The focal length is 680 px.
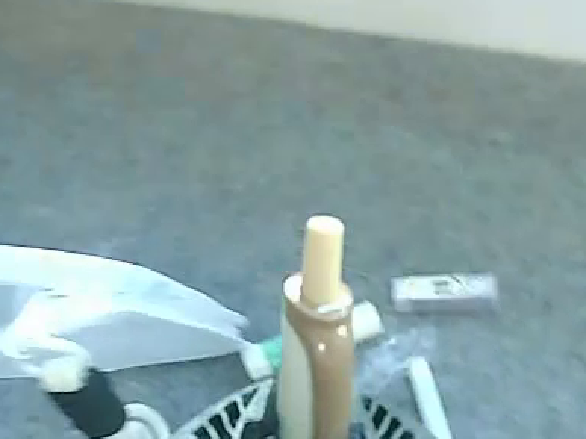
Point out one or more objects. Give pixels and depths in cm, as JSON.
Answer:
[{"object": "tan pen", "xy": [317, 364], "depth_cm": 10.9}]

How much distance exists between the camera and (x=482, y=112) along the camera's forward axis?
474mm

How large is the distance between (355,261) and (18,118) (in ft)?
1.072

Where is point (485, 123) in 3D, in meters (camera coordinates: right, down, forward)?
(0.132, -0.066, 0.468)

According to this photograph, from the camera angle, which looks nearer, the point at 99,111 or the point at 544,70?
the point at 544,70

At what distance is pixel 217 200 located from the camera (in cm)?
48.1

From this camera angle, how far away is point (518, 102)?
0.473 metres

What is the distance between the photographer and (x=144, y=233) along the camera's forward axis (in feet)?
1.570

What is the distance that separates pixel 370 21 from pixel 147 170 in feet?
0.696

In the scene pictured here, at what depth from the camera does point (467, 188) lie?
1.440ft

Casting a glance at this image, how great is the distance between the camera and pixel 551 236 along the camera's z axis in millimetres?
405

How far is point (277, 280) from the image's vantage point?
0.429 m

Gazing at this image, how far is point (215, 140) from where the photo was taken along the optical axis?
518 mm

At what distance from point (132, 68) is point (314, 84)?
16.4 centimetres

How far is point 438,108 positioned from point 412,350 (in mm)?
190

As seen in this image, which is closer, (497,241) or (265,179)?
(497,241)

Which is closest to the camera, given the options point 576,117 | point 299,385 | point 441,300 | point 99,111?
point 299,385

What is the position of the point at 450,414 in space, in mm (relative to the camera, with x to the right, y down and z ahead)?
(84, 104, 355)
